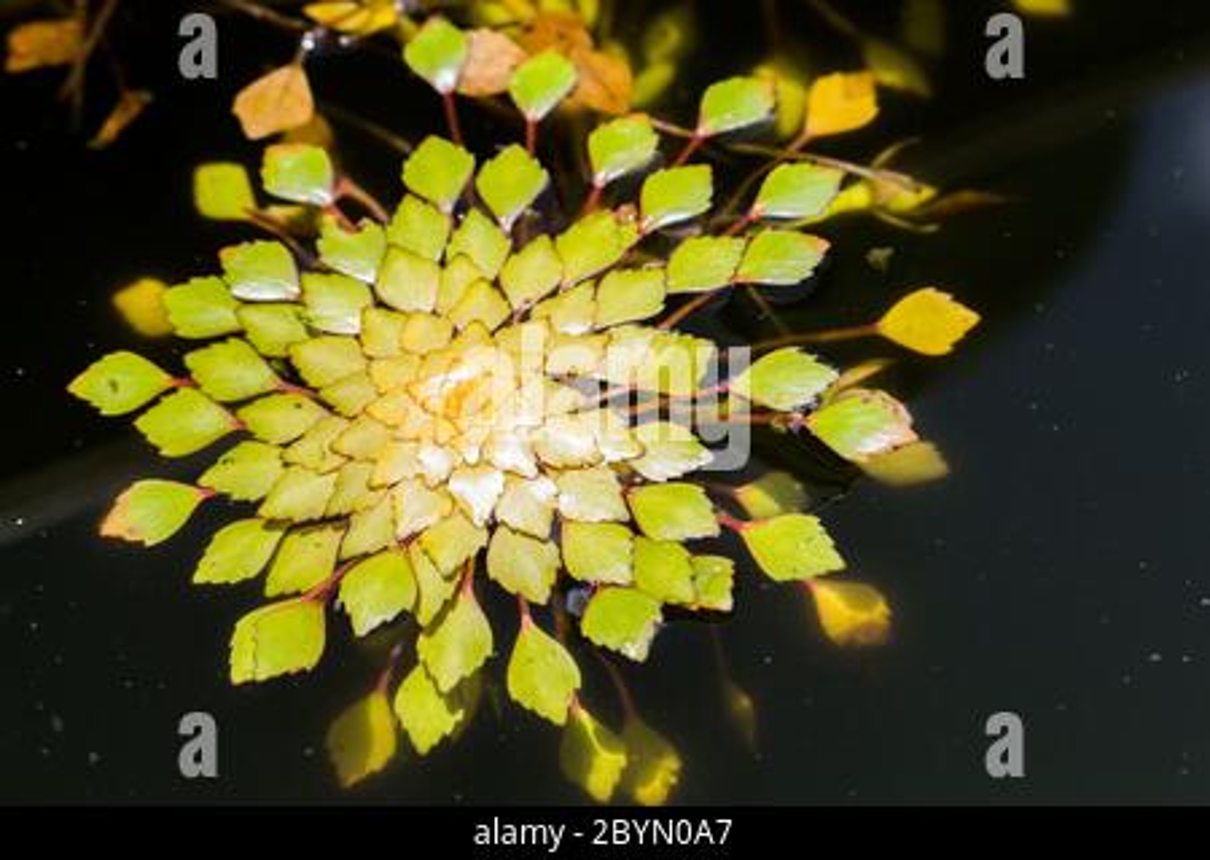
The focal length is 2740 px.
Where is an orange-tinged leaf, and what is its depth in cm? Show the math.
Position in the image: (929, 321)
Edges: (877, 323), (977, 318)
Apparent size = √((977 − 877)² + (323 − 318)²) = 100 px
Real size ≈ 1.9 cm
Distance from the camera = focal length × real size ÷ apparent size = 2740 × 1.9 ÷ 100 = 52.1 cm
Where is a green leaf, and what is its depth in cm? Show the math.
Position in the image: (541, 675)
Edges: (525, 622), (560, 724)
Apparent size = √((560 − 525)² + (724 − 622)²) = 108 px
Real size ≈ 2.0 cm
Distance from the camera = focal length × real size ÷ apparent size = 2740 × 2.0 ÷ 108 = 50.7 cm
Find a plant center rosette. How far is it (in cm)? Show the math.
Position in the image: (498, 417)
Edges: (119, 498), (966, 321)
Apparent size = √((966 − 119)² + (498 − 321)²) = 865 px
Real size ≈ 16.2 cm
Distance from the camera = focal length × real size ÷ apparent size = 2740 × 16.2 ÷ 865 = 51.3 cm
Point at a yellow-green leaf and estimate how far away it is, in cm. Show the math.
Position in the image: (783, 380)
Edges: (730, 385), (834, 372)
Apparent size = √((834 − 730)² + (385 − 372)²) = 105 px
Real size ≈ 2.0 cm
Distance from the camera = focal length × real size ÷ apparent size = 2740 × 2.0 ÷ 105 = 52.2 cm
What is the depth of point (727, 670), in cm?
51.1
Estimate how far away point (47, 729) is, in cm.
51.5
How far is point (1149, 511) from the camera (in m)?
0.52
